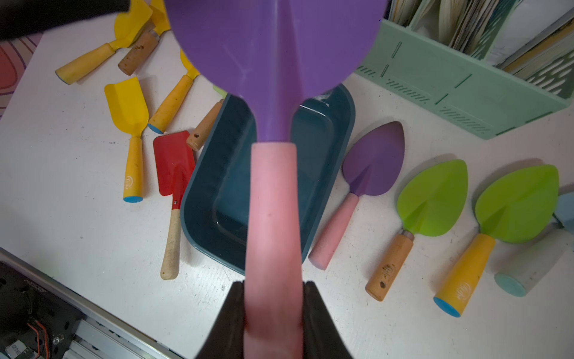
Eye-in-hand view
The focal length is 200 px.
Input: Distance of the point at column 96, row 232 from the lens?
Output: ~33.3 centimeters
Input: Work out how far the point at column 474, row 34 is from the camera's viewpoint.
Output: ~23.8 centimeters
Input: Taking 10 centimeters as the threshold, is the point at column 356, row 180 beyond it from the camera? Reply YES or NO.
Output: YES
